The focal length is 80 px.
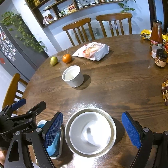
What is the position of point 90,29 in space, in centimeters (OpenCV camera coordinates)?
(7.5, -78.4, 101.0)

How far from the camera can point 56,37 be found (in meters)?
1.38

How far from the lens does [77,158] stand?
194mm

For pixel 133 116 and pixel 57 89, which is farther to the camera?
pixel 57 89

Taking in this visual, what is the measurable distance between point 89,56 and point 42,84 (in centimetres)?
35.6

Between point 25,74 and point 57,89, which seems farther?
point 25,74

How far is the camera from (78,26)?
40.37 inches

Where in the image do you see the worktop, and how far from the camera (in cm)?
(120, 81), 30.4 cm

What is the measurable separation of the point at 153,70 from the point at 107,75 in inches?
8.39

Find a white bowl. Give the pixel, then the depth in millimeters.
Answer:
(89, 132), 236 millimeters

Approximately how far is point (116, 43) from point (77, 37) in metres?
0.89

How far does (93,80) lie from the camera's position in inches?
14.16

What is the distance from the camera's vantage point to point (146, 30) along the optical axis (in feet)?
1.21

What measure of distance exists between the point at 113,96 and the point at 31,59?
143.3 centimetres

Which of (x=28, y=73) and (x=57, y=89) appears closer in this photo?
(x=57, y=89)

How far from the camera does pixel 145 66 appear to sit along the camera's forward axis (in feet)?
0.96

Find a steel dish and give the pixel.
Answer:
(112, 124)

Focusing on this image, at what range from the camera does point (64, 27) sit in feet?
3.38

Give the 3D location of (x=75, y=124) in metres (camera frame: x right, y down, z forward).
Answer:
(-0.027, 0.119, 0.226)

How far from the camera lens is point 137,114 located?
0.21 metres
